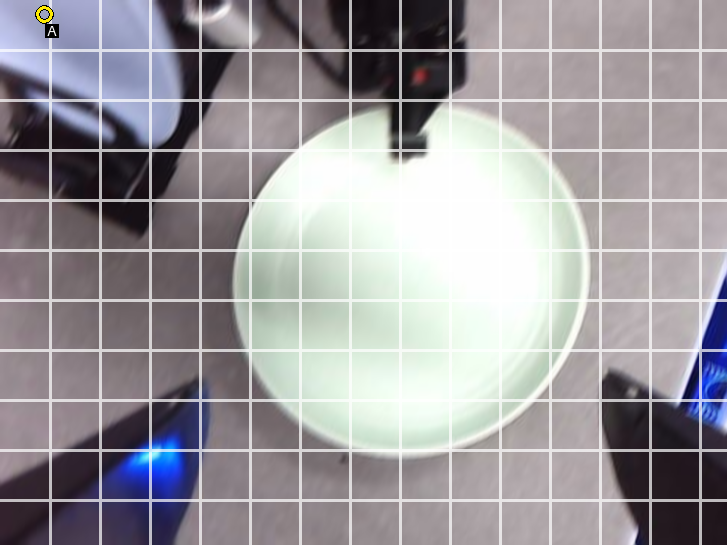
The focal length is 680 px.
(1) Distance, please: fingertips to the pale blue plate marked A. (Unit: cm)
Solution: The gap is 39.7 centimetres.
